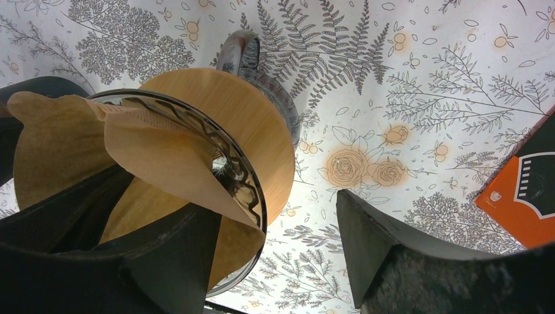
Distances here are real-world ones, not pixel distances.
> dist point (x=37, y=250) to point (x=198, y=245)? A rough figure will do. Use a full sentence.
Measured point to point, point (x=37, y=250) and point (x=198, y=245) are 5 cm apart.
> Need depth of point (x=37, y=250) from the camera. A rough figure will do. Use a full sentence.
From the viewpoint of this photo, point (x=37, y=250) is 10 cm away.
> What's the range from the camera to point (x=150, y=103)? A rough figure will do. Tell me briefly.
The camera is separated from point (x=150, y=103) by 11 cm.
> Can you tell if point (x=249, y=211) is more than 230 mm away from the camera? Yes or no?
no
